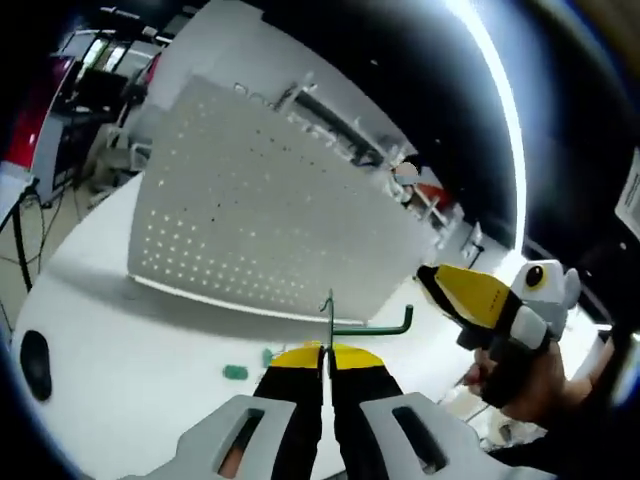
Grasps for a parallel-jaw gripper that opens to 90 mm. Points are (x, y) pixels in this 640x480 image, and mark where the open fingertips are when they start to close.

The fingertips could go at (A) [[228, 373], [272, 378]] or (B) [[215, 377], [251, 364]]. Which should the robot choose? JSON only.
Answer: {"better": "B", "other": "finger_hits_object"}

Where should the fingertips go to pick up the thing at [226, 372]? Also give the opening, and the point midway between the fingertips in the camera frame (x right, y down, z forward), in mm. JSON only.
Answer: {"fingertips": [[213, 368], [256, 373]], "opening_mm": 79, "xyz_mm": [-146, 212, 287]}

